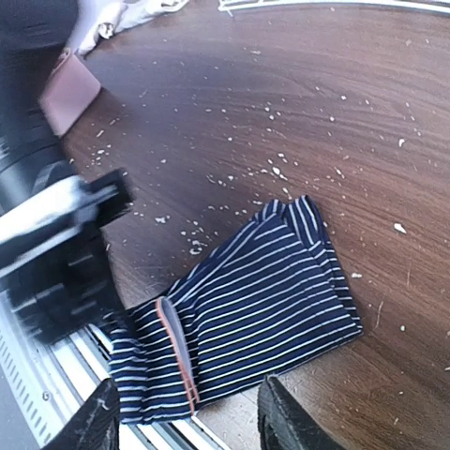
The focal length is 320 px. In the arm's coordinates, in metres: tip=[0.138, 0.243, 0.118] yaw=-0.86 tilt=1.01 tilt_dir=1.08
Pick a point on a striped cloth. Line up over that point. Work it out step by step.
Striped cloth: at (265, 305)
Where the gripper would land: (278, 383)
Error right in the picture ≈ -0.001 m
Error up in the picture ≈ 0.051 m
Picture right, in the arm's axes = (cos(yaw), sin(yaw)) = (cos(-0.86), sin(-0.86)) = (0.652, -0.758)
Picture up, in the arm's axes = (-sin(yaw), cos(yaw)) = (0.758, 0.652)
Move = error right × picture right + error up × picture up = -0.001 × (0.652, -0.758) + 0.051 × (0.758, 0.652) = (0.038, 0.034) m
New position = tip + move = (0.138, 0.243) + (0.038, 0.034) = (0.176, 0.277) m
Length of the move = √(0.038² + 0.034²) = 0.051 m
Lined up before moving (within 0.02 m)? 0.051 ≥ 0.02, so no
